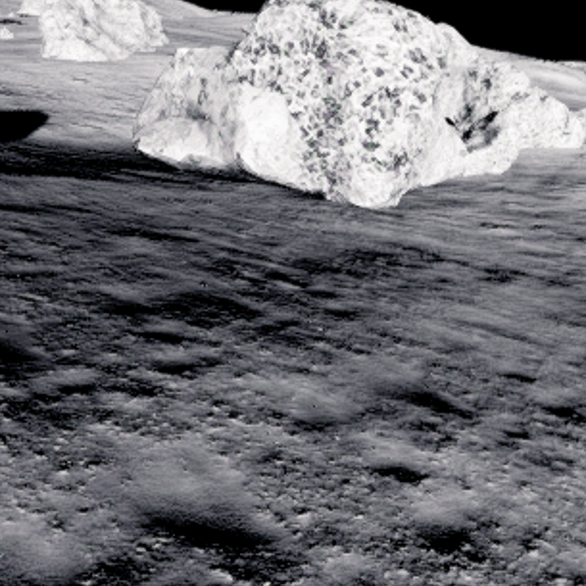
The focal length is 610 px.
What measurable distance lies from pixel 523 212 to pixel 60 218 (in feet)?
59.0

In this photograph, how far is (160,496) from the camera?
618 cm

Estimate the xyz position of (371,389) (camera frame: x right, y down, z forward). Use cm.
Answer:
(116, 134, 909)

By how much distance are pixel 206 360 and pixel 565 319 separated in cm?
874

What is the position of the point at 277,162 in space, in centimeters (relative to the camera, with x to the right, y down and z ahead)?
(-52, -477, 2170)

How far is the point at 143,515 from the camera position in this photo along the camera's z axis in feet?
19.4

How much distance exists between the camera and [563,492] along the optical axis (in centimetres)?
750

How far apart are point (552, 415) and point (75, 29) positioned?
6466cm

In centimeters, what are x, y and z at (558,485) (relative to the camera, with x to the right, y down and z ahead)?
(320, 227, 763)

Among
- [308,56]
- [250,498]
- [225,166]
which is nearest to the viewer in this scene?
[250,498]

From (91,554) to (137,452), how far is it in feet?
4.74

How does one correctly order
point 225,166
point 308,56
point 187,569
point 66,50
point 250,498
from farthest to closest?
point 66,50
point 225,166
point 308,56
point 250,498
point 187,569

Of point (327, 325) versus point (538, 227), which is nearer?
point (327, 325)

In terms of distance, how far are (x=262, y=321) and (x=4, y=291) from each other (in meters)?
4.22

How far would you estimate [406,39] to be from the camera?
20087 millimetres

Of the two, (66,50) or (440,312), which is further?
(66,50)

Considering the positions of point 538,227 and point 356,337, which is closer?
point 356,337

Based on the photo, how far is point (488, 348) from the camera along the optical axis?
11393 mm

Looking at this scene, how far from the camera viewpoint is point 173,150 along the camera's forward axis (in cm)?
2433

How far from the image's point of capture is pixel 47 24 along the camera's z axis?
5951 cm

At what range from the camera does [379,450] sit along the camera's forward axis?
763 cm

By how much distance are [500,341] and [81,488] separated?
8.36 metres

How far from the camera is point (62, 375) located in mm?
7916
